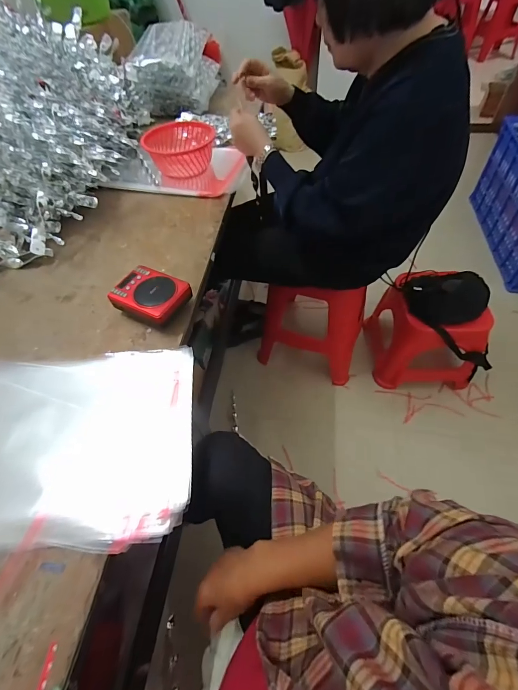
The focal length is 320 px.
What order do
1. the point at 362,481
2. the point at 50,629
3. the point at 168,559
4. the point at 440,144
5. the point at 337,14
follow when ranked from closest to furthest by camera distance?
1. the point at 50,629
2. the point at 337,14
3. the point at 440,144
4. the point at 168,559
5. the point at 362,481

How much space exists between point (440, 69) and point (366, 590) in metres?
0.79

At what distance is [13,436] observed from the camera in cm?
44.9

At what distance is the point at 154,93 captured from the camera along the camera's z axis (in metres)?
1.07

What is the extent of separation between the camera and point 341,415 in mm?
1174

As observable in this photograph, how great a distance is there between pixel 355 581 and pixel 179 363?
0.34 m

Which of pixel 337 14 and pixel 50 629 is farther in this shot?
pixel 337 14

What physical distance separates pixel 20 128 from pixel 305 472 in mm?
1398

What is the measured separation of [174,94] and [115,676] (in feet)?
5.36

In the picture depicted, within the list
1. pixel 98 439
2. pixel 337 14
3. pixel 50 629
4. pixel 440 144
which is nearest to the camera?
pixel 50 629

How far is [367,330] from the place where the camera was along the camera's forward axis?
1.40m

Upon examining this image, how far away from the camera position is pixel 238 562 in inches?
15.59

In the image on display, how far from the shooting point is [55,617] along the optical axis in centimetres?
33.5

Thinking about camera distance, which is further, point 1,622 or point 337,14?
point 337,14

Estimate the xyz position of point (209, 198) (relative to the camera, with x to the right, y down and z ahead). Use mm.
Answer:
(-123, -363, 798)

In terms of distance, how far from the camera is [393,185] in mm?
676

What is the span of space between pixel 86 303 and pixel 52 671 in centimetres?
50.2

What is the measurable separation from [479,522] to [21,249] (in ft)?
2.91

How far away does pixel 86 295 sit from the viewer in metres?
0.62

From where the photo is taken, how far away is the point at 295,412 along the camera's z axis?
4.729 ft

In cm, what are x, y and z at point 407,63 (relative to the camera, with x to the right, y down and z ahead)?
(25.7, -48.6, 55.5)

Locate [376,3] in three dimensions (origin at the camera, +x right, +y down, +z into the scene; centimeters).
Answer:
(18.7, -54.6, 51.3)

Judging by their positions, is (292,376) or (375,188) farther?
(292,376)
